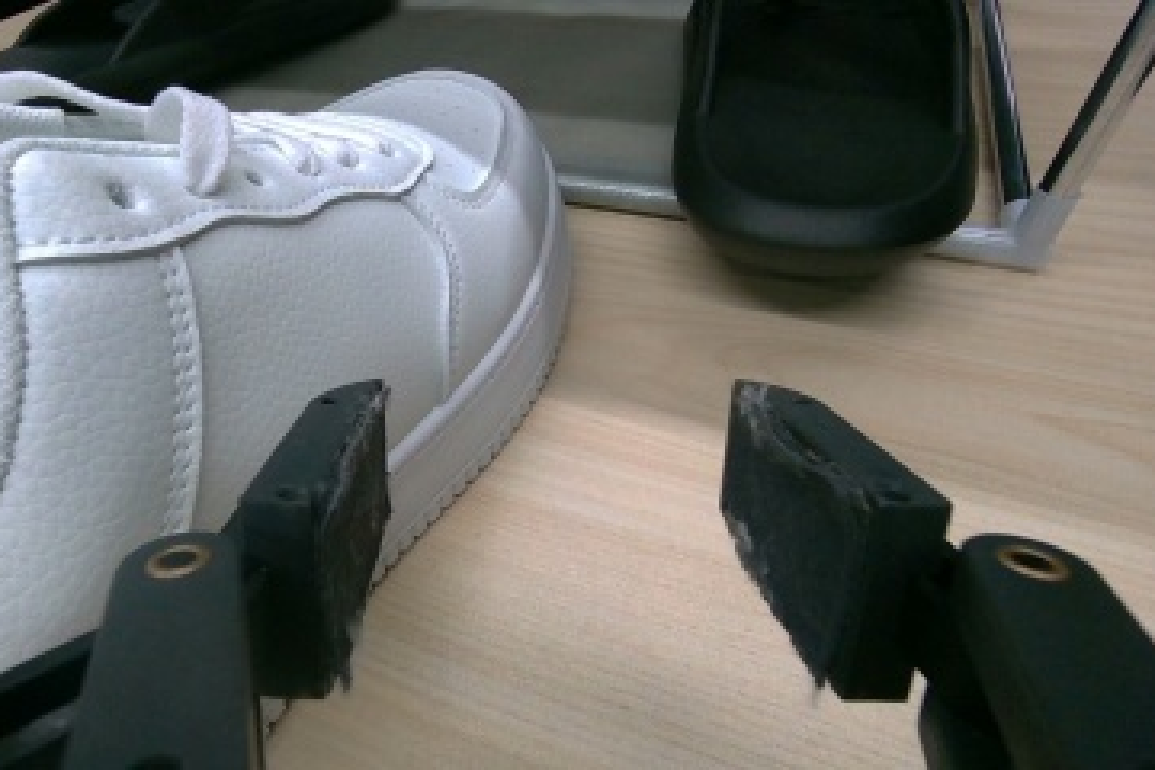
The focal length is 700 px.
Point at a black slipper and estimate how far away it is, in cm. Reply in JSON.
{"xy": [826, 168], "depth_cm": 21.1}
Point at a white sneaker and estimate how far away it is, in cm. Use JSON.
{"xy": [229, 264], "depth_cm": 11.2}
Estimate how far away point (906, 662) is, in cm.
7.1
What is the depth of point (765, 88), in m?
0.259
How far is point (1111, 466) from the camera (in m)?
0.172
